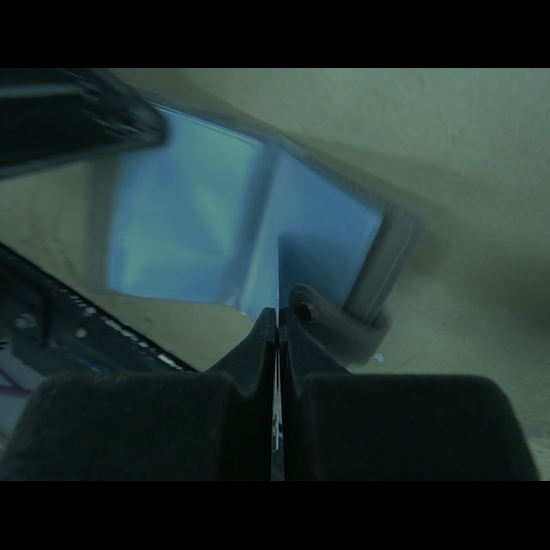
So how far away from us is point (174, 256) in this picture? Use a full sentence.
Relative to the camera, point (174, 256) sits at a depth of 17.8 centimeters.
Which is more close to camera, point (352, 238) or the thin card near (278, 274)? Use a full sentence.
Checking point (352, 238) against the thin card near (278, 274), the one with less depth is point (352, 238).
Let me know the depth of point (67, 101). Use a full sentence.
Seen from the camera, point (67, 101) lies at a depth of 11.8 centimeters.
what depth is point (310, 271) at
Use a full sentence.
The distance from the camera to point (310, 271) comes out to 15.3 centimeters.
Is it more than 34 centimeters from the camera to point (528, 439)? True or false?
False.
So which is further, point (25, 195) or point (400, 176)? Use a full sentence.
In terms of distance to the camera, between point (25, 195) and point (400, 176) the larger belongs to point (25, 195).
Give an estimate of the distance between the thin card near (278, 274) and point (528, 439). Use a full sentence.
The distance separating the thin card near (278, 274) and point (528, 439) is roughly 15.7 centimeters.
